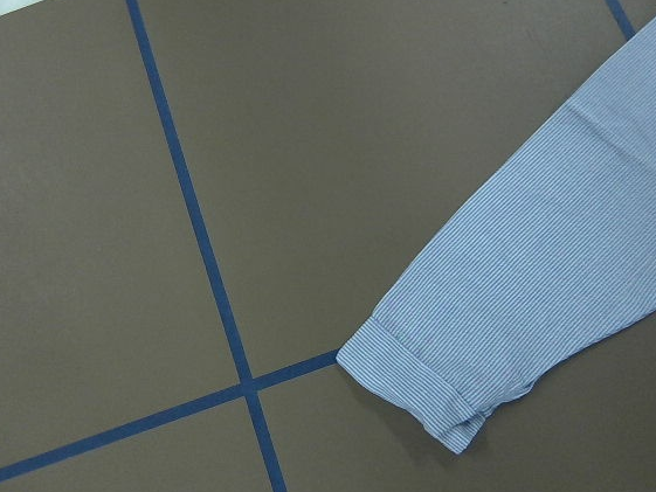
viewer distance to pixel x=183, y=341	17in.
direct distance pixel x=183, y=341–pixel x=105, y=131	8in.
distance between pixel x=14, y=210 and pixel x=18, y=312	4in.
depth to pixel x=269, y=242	18in.
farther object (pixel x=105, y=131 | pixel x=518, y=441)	Pixel x=105, y=131.
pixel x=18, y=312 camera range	18in.
